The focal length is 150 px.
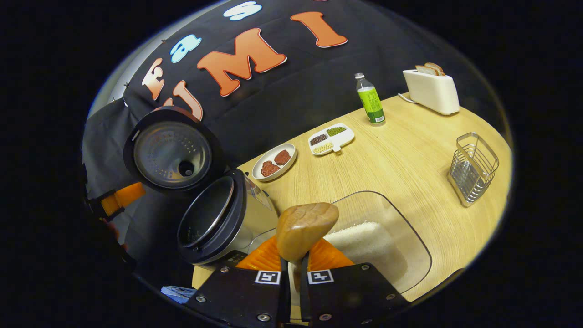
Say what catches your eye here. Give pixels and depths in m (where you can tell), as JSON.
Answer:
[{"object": "glass rice container", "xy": [401, 228]}, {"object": "cooker", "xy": [212, 223]}, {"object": "wire chopstick holder", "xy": [473, 168]}, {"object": "green bottle", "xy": [371, 100], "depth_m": 0.354}, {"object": "white toaster", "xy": [430, 89]}, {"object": "wooden table", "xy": [401, 155], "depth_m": 0.289}]

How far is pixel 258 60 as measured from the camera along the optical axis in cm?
44.2

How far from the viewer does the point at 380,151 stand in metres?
0.341

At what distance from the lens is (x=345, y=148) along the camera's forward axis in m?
0.434

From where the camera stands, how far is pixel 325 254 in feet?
0.309

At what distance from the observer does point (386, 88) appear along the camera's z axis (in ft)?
1.633

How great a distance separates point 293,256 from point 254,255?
1.18 inches

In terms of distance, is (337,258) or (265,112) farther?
(265,112)

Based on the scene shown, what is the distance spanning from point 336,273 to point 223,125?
77.1 centimetres

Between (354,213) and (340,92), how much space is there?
1.877 ft

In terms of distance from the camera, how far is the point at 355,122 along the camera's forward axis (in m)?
0.518

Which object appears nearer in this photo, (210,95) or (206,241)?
(206,241)

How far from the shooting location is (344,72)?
47.9 centimetres

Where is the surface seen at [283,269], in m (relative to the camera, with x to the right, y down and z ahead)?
(-0.006, 0.079, 0.076)

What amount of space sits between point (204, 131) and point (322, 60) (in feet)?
1.832

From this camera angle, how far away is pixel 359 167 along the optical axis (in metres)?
0.344

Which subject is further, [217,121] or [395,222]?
[217,121]

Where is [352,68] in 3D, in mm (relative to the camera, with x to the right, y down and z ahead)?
(262, -494, 458)
